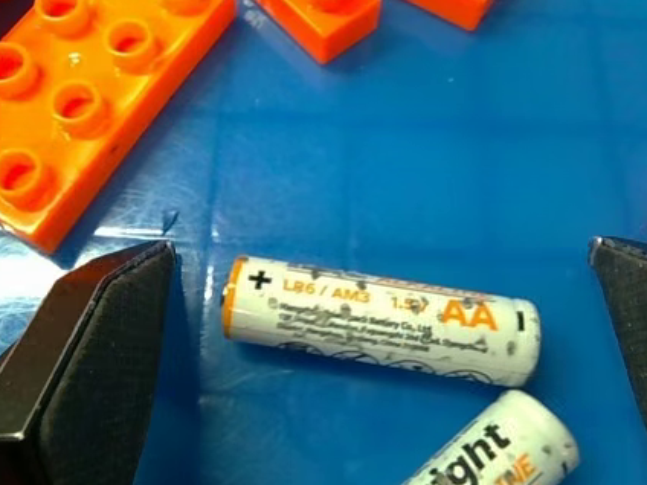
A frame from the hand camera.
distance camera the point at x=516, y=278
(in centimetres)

Approximately 11.0 cm.

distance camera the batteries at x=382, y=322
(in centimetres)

Approximately 9.5 cm.

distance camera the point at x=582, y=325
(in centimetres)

Approximately 10.8 cm.

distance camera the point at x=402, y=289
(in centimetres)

Approximately 9.8 cm.

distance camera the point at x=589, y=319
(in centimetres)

Approximately 10.8 cm.

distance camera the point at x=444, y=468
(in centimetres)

Approximately 9.1 cm.

